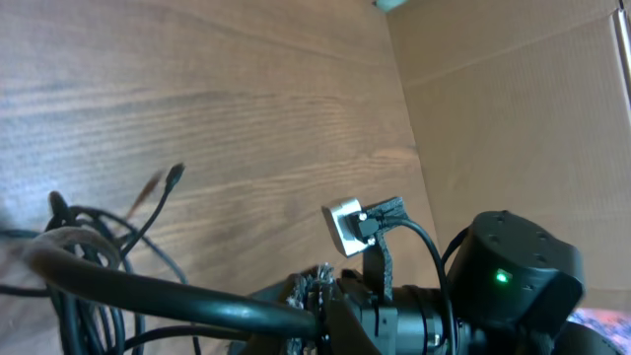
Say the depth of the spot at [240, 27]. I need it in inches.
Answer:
18.0 inches.
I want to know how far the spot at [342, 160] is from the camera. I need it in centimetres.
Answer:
59.7 centimetres.
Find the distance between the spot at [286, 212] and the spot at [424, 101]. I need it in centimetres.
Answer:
56.4 centimetres.
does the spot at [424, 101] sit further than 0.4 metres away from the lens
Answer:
Yes.
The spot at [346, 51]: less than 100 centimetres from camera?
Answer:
Yes.
